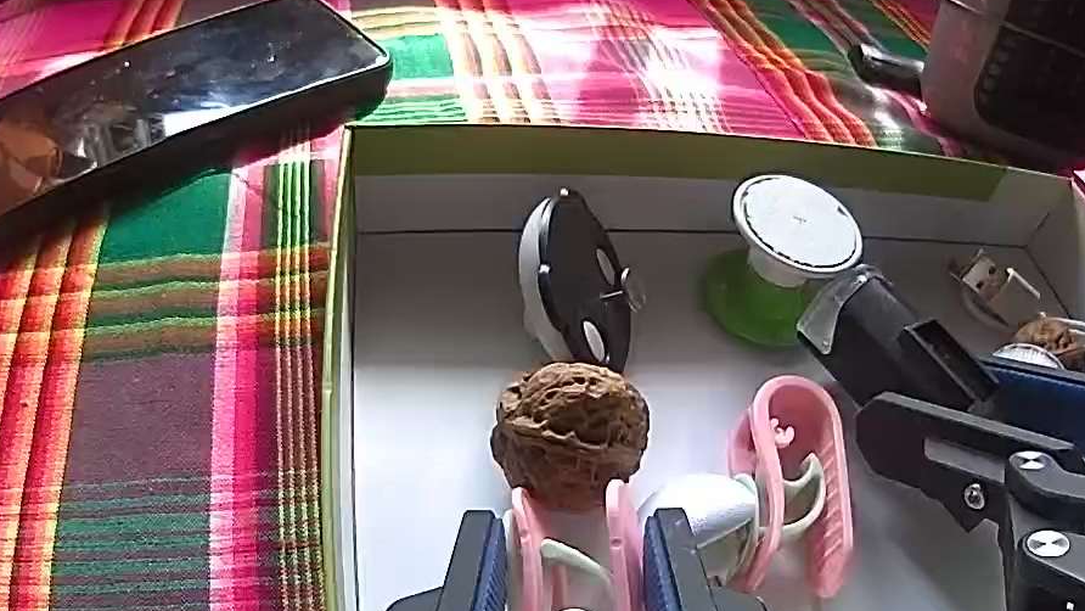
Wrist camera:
**Question:** In this photo, which edge of the walnut located at (571,422) faces toward the black phone located at (145,112): right or left?
(a) left
(b) right
**Answer:** (a)

**Question:** Would shoving the black phone located at (145,112) leftward bring it closer to the middle of the picture?
(a) yes
(b) no
**Answer:** (b)

**Question:** Scanning this photo from top to bottom, which do you reach first, the black phone located at (145,112) or the walnut located at (571,422)?
(a) the walnut
(b) the black phone
**Answer:** (b)

**Question:** A rangefinder aimed at the black phone located at (145,112) accidentally measured the walnut located at (571,422) instead. Is the resulting reading for the black phone located at (145,112) too high or too low?
(a) too high
(b) too low
**Answer:** (b)

